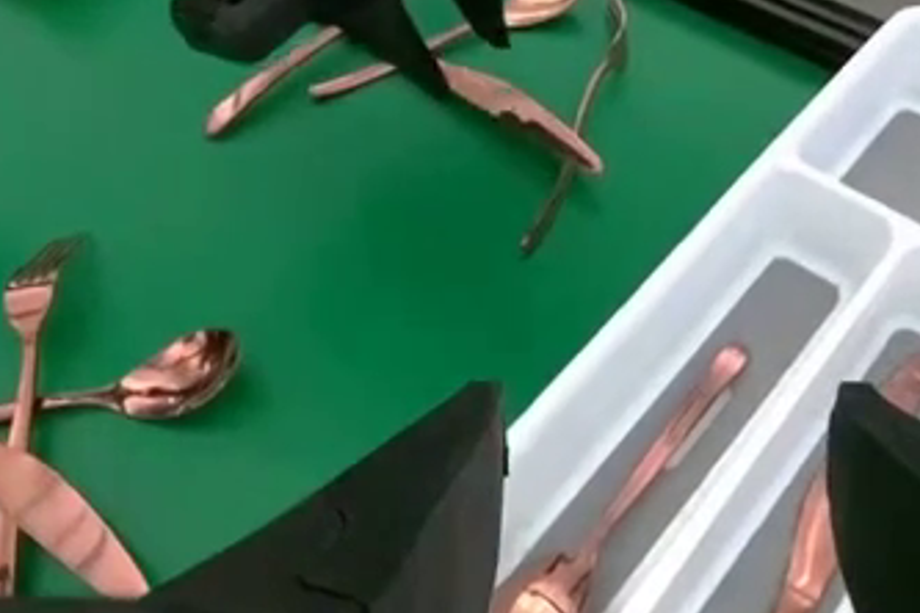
The fork located at <29, 296> — how far ahead of the fingertips along the approach axis? Tell me briefly. Answer: 8.9 in along the approach axis.
Please give the three-axis offset from the jaws to the knife located at <20, 487>. Tell me briefly. Answer: 8.4 in left, 5.2 in down and 6.8 in forward from the fingertips.
Given the gripper's current pointing direction, how far ahead of the fingertips is the copper spoon located at <537, 603>? Tell me briefly. Answer: Roughly 5.2 in.
